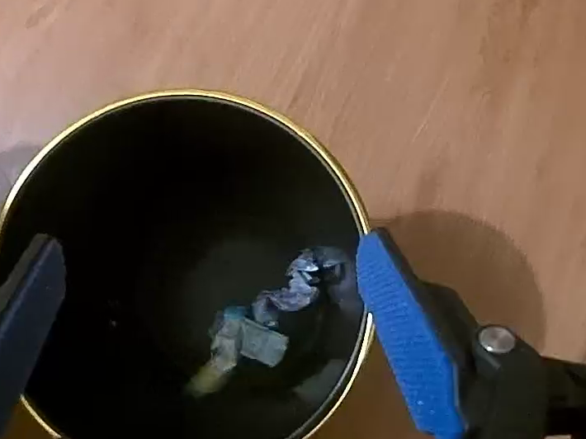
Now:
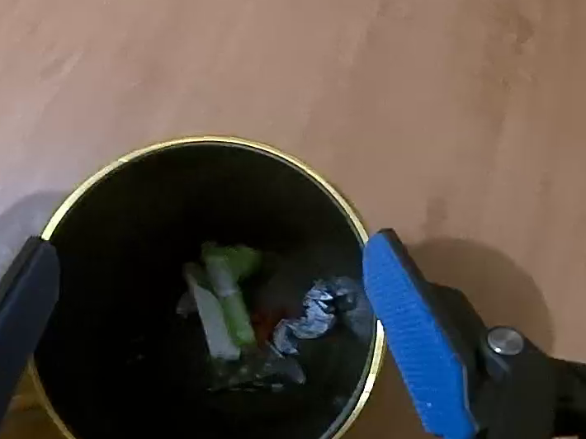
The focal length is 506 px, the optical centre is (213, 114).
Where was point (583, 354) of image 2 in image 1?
[575, 349]
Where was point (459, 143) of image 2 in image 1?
[457, 114]
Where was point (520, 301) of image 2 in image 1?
[512, 283]
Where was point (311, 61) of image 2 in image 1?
[306, 20]
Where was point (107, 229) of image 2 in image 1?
[82, 189]
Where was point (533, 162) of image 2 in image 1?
[532, 139]
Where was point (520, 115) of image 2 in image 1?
[521, 88]
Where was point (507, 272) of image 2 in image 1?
[500, 252]
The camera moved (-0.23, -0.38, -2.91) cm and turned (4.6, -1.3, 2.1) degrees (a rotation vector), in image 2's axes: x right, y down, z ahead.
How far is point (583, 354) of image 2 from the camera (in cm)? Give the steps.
Match in image 1: (575, 349)
Lens distortion: too large to triangulate
Estimated depth ≈ 41.4 cm
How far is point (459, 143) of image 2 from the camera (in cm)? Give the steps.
Match in image 1: (457, 114)
Lens distortion: too large to triangulate
Estimated depth ≈ 56.8 cm
